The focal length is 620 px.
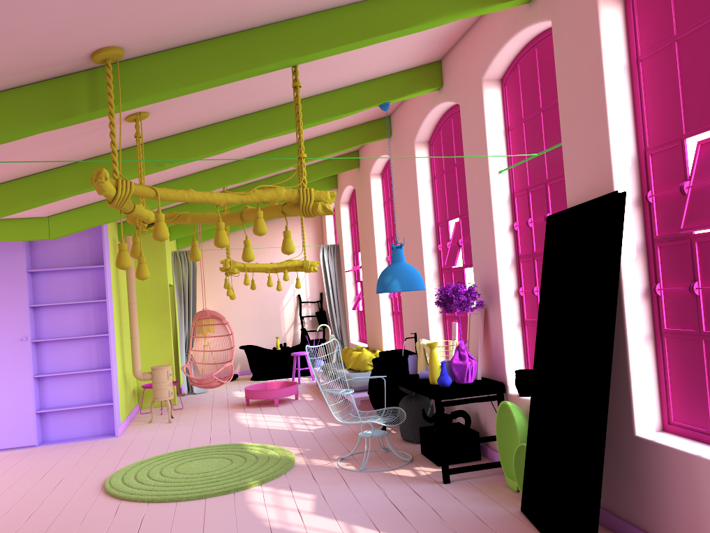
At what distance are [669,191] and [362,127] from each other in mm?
5339

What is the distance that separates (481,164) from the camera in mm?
5827

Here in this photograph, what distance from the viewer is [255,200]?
165 inches

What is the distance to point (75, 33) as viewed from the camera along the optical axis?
3450 mm

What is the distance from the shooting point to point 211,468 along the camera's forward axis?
627cm

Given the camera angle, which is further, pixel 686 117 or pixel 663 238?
pixel 663 238

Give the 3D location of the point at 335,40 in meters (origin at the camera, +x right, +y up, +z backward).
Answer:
(-0.14, 1.56, -4.31)

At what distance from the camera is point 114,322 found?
29.0ft

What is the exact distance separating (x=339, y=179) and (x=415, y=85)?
230 inches

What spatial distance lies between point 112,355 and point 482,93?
5.96 meters

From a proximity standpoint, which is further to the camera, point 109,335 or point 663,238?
point 109,335

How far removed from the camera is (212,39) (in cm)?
413

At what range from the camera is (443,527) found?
14.5 ft

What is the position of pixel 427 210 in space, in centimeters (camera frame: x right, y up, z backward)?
(90, 69, -770)

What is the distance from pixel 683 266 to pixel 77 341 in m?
7.65

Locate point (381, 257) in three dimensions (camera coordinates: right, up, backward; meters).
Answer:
(0.43, 0.15, -9.95)

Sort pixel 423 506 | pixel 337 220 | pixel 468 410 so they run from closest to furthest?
pixel 423 506 < pixel 468 410 < pixel 337 220

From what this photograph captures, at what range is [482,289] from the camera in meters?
5.98

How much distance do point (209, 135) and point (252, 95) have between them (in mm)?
727

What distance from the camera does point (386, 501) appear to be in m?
5.05

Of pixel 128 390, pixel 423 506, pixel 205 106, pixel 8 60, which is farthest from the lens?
pixel 128 390

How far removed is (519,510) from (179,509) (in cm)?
281

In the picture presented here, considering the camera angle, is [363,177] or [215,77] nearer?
[215,77]
